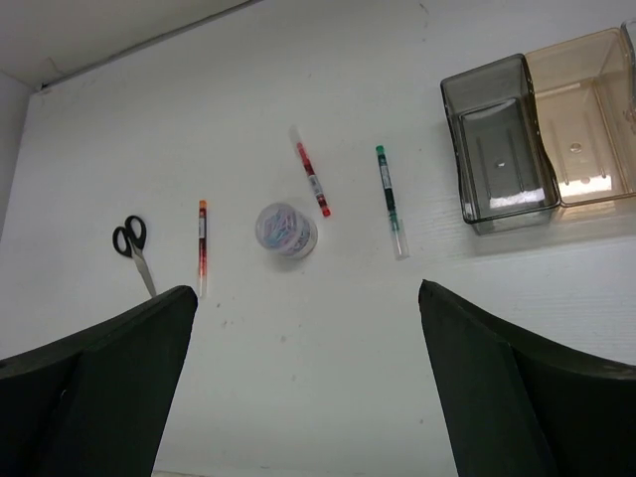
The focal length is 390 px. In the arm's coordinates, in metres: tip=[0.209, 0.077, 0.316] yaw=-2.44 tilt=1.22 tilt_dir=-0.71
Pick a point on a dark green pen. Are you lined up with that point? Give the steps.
Dark green pen: at (398, 236)
Where the gripper would land, going straight down: (428, 339)
Error right in the image ≈ -0.022 m
Error up in the image ≈ 0.115 m
Image right, in the arm's axes = (cos(yaw), sin(yaw)) = (cos(-2.44), sin(-2.44)) = (-0.764, -0.645)
Image up, in the arm's axes = (-sin(yaw), cos(yaw)) = (0.645, -0.764)
Move = error right * image right + error up * image up = -0.022 * (-0.764, -0.645) + 0.115 * (0.645, -0.764) = (0.091, -0.074) m
Target = tip + move = (0.209, 0.077) + (0.091, -0.074) = (0.300, 0.003) m
Distance to move = sqrt(0.091^2 + (-0.074)^2) = 0.117 m
Lined up (within 0.02 m)? 0.117 >= 0.02, so no
